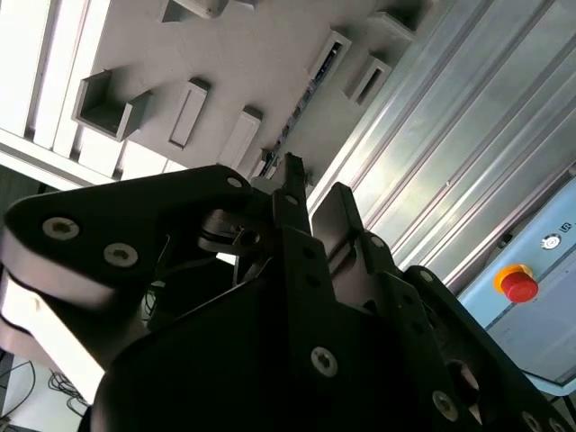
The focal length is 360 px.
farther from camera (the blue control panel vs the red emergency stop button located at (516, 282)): blue control panel
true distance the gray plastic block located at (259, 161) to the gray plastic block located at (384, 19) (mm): 138
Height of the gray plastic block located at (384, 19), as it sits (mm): 42
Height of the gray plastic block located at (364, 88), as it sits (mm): 26
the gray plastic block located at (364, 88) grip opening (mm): 19
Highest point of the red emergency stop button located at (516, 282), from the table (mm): 59
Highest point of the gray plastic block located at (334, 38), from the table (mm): 27
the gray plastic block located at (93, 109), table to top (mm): 37
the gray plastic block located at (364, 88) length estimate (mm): 35
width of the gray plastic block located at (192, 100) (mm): 18
